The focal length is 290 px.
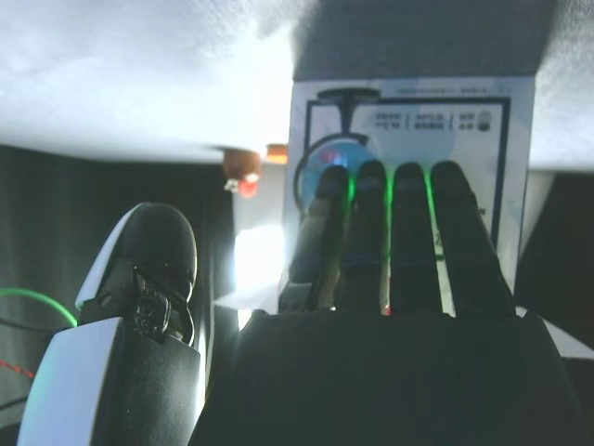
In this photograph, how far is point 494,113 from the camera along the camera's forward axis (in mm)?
162

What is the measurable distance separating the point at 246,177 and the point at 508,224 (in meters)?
0.39

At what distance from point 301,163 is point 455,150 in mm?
92

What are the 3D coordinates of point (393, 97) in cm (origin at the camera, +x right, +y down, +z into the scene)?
(4.7, -7.7, 17.5)

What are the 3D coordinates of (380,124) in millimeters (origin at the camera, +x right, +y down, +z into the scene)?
(40, -61, 177)

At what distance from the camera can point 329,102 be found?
0.18 metres

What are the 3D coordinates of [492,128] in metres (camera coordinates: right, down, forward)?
(0.100, -0.055, 0.162)

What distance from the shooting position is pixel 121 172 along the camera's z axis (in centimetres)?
76.4

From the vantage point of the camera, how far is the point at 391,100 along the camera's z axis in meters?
0.17

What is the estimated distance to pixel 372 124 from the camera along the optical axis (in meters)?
0.18

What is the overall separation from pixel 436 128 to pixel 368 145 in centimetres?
4.0

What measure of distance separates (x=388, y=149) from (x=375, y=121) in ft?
0.06

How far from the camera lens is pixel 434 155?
0.556 feet

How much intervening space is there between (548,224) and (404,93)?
0.54 m

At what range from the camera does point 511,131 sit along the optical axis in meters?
0.16

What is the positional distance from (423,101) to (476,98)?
29 millimetres

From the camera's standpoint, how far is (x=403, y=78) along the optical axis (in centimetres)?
17.4

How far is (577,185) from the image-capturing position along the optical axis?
502mm
